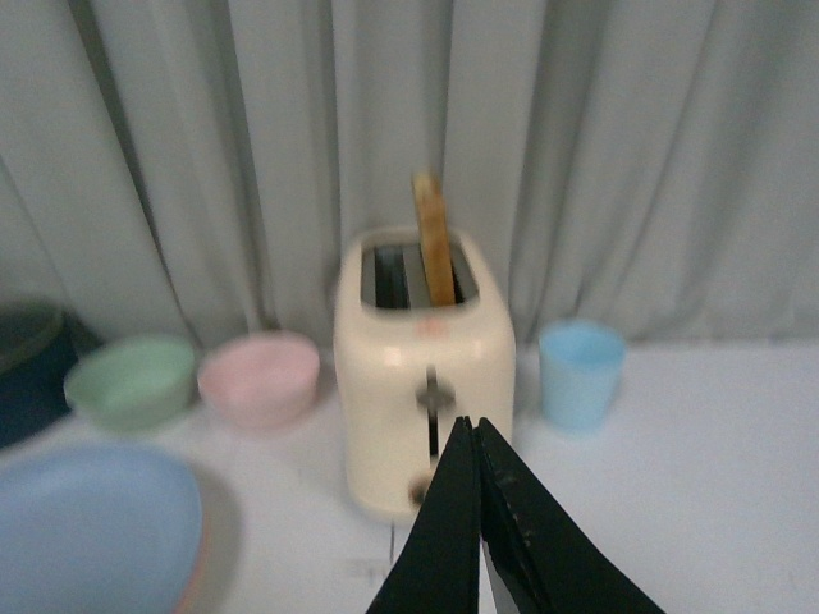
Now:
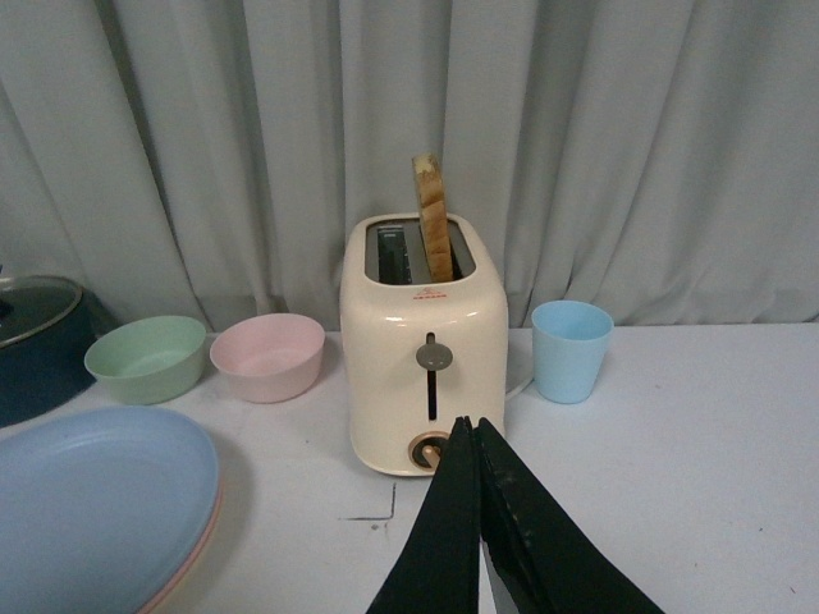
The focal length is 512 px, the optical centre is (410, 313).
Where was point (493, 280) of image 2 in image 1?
[497, 307]
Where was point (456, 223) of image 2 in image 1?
[457, 242]
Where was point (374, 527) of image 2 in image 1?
[371, 572]
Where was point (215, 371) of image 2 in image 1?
[204, 398]
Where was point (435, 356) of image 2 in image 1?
[436, 391]
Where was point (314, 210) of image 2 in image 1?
[307, 225]
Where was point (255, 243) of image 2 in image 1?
[245, 260]
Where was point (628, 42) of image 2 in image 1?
[644, 47]
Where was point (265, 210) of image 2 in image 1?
[256, 225]
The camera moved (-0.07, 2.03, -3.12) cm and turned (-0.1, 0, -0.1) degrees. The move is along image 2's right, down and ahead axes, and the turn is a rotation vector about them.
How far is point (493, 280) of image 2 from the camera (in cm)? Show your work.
In image 1: (497, 307)
Lens distortion: small
Corrected for the turn = (497, 307) rotated by (0.1, 0, 0.1) degrees = (497, 306)
Parallax in y = 306 − 280 = 26 px
Pixels from centre = 306 − 313 = -7 px
Depth = (focal length × move down − pixels from centre × move ahead) ÷ parallax = (512 × 2.03 − (-7) × (-3.12)) ÷ 26 = (1039.36 − 21.84) ÷ 26 = 1017.52 ÷ 26 = 39.1 cm
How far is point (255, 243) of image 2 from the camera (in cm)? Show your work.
In image 1: (245, 260)
Lens distortion: small
Corrected for the turn = (245, 260) rotated by (0.1, 0, 0.1) degrees = (245, 259)
Parallax in y = 259 − 243 = 16 px
Pixels from centre = 259 − 313 = -54 px
Depth = (focal length × move down − pixels from centre × move ahead) ÷ parallax = (512 × 2.03 − (-54) × (-3.12)) ÷ 16 = (1039.36 − 168.48) ÷ 16 = 870.88 ÷ 16 = 54.4 cm
